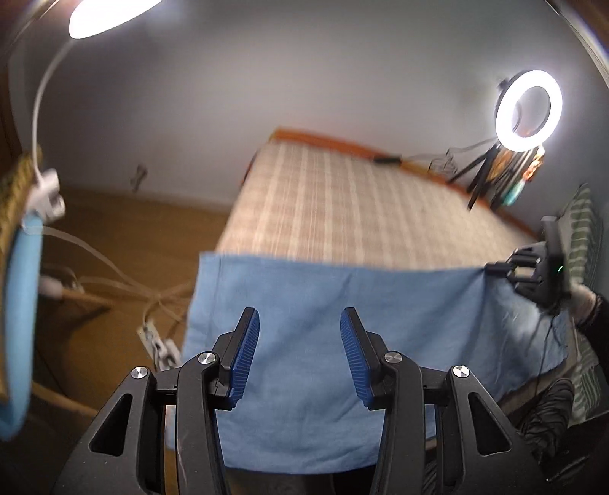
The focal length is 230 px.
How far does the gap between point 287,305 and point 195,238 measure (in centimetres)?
57.0

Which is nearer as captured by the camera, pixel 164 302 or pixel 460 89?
pixel 460 89

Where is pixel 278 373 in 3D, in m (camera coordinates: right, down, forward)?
(-0.025, 0.130, 0.223)

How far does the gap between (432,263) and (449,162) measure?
14.04 inches

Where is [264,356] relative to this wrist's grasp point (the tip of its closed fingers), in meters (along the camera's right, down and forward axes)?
(-0.040, 0.079, 0.102)

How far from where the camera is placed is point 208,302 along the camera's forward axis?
25.3 cm

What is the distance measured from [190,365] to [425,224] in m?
0.488

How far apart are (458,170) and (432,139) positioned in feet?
0.460

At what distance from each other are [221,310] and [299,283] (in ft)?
0.337

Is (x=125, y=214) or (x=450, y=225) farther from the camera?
(x=125, y=214)

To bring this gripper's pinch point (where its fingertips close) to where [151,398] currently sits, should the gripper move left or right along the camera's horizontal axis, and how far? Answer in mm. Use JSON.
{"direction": "left", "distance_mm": 49}

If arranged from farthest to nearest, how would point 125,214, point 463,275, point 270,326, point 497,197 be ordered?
point 125,214, point 497,197, point 463,275, point 270,326

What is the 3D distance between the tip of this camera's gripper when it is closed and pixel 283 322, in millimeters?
139

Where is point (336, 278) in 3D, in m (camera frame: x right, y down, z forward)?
(0.046, 0.038, 0.312)

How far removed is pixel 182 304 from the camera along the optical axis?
622 mm

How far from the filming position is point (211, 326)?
237 millimetres

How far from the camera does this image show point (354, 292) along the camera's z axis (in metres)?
0.303

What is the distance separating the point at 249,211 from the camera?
14.78 inches

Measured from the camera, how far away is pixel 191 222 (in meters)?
0.757

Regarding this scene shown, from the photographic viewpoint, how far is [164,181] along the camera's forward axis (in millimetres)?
651

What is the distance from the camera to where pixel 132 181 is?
0.645 meters

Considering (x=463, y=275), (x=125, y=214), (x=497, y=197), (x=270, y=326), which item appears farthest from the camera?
(x=125, y=214)

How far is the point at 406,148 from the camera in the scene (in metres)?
0.524

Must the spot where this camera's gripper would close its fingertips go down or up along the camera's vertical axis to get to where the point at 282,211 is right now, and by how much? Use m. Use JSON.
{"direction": "up", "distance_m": 0.100}

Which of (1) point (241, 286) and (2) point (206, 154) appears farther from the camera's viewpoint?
(2) point (206, 154)

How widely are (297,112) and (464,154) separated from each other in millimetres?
465

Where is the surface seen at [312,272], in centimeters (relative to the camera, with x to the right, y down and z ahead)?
(1.4, 2.9, 31.1)
